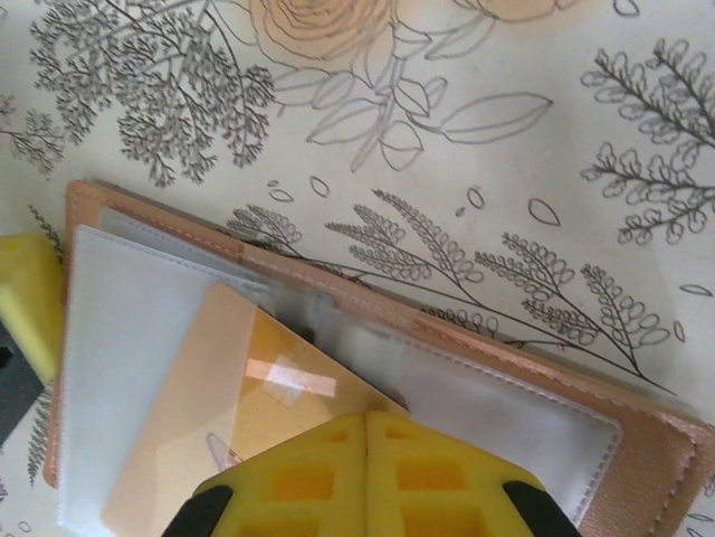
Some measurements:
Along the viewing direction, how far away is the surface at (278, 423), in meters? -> ~0.109 m
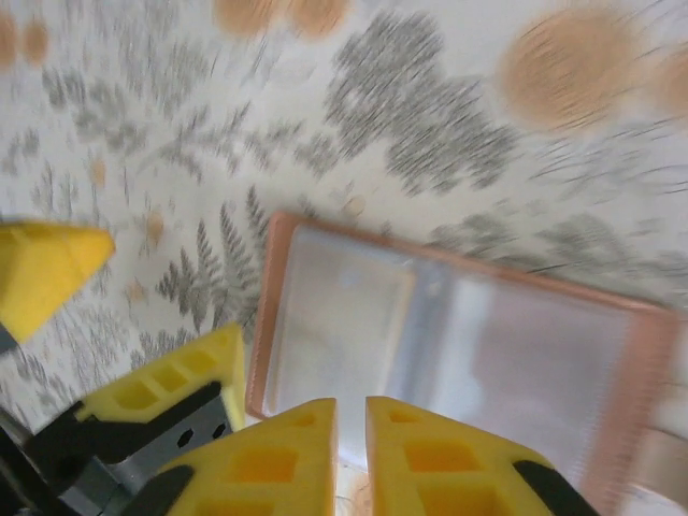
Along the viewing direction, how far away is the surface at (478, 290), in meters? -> ~0.162 m
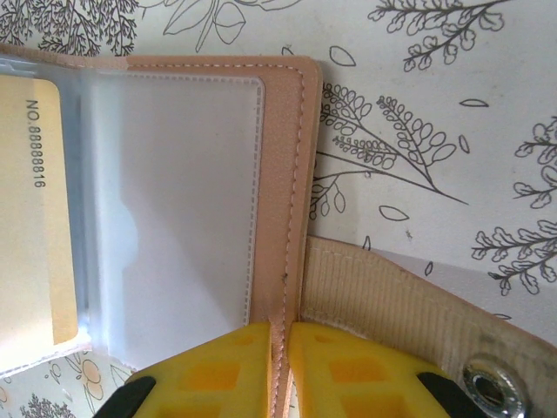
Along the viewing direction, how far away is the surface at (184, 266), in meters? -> ~0.099 m
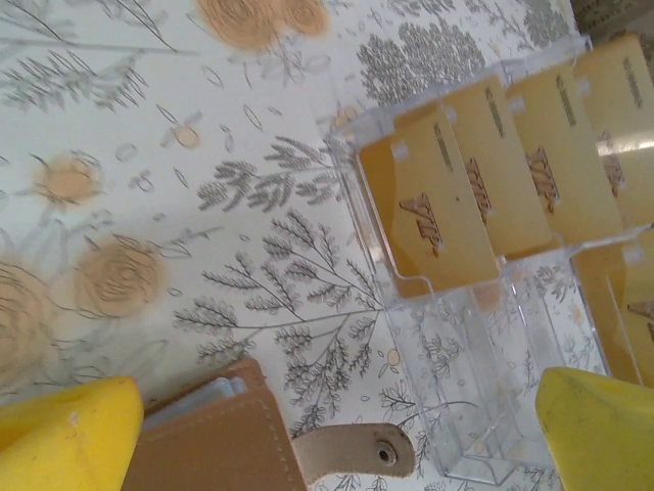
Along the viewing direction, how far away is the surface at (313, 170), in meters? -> ~0.204 m
